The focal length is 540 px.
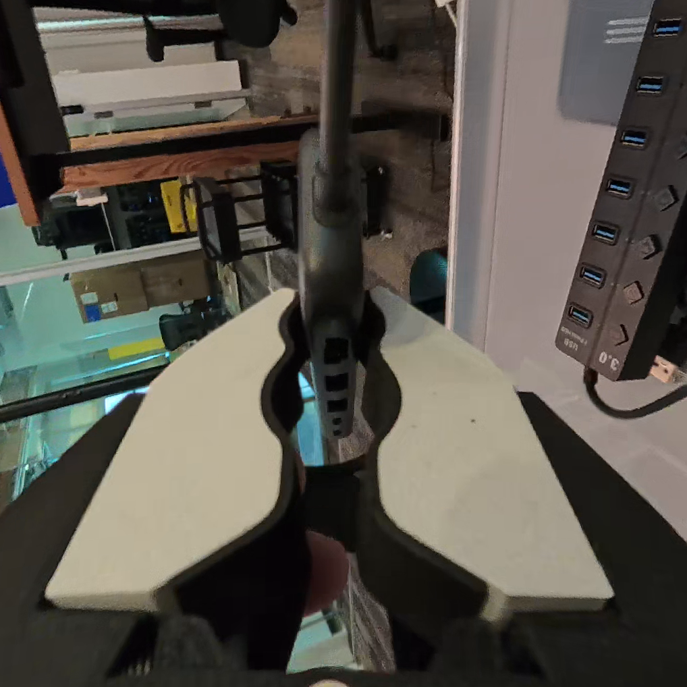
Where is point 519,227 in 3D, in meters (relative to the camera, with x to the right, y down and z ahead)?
(0.125, -0.083, 0.388)

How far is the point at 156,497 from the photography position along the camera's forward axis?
0.243ft

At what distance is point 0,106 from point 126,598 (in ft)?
4.413

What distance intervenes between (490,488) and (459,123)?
22.0cm

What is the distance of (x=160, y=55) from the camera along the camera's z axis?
4.756 feet

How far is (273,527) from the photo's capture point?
7.0cm

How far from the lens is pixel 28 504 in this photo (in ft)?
0.239

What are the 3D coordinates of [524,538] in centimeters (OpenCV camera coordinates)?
(2.3, 2.5, 6.9)

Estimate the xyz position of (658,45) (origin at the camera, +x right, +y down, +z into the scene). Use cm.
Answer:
(13.6, -12.9, 23.7)

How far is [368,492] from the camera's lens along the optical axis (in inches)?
2.95

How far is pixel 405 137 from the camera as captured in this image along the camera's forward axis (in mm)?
1892

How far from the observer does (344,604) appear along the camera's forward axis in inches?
184.27

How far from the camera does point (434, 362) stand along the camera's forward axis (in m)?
0.100

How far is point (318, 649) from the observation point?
4734mm
